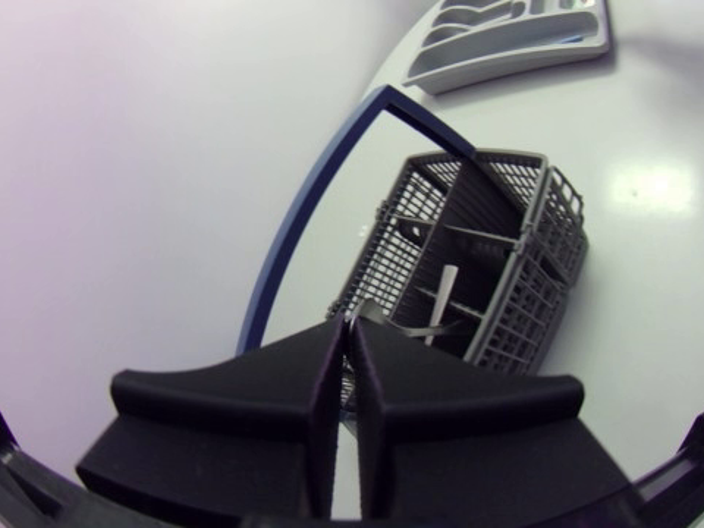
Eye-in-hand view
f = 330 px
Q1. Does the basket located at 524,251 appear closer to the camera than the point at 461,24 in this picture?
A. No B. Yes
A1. B.

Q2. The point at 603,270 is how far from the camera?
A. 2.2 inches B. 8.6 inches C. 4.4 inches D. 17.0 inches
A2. B.

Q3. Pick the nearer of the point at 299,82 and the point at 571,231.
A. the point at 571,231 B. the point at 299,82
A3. A.

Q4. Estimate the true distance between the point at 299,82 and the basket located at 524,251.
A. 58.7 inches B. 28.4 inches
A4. B.

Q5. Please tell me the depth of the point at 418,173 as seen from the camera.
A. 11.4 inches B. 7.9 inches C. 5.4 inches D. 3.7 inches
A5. A.

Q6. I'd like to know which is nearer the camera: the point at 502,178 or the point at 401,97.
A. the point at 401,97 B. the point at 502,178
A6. A.

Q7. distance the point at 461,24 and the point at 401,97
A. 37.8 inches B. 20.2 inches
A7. B.

